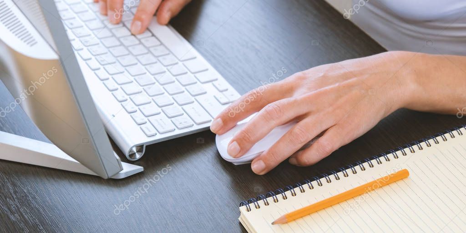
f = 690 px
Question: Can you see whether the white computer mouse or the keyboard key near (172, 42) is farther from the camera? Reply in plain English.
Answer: The keyboard key, I'd say.

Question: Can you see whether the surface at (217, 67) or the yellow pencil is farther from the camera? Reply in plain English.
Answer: The surface at (217, 67), I'd say.

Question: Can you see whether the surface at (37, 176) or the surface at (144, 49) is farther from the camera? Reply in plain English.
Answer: The surface at (144, 49), I'd say.

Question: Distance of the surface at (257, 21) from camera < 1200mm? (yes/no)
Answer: yes

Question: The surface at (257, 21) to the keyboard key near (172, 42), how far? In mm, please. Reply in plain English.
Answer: 121mm

